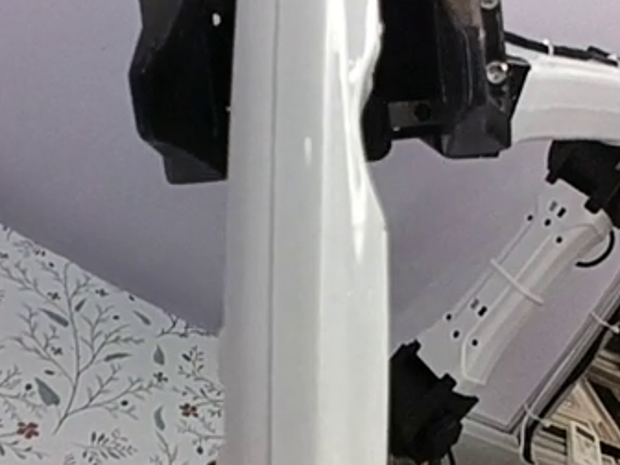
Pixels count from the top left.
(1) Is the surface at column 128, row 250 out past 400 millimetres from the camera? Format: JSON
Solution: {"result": true}
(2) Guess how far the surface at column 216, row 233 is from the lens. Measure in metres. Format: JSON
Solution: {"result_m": 0.727}
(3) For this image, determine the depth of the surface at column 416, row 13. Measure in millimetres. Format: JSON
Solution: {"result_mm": 185}
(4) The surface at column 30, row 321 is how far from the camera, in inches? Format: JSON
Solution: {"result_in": 21.9}
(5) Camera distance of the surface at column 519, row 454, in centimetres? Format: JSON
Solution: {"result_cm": 76.4}
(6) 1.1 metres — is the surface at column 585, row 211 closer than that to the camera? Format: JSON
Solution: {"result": true}
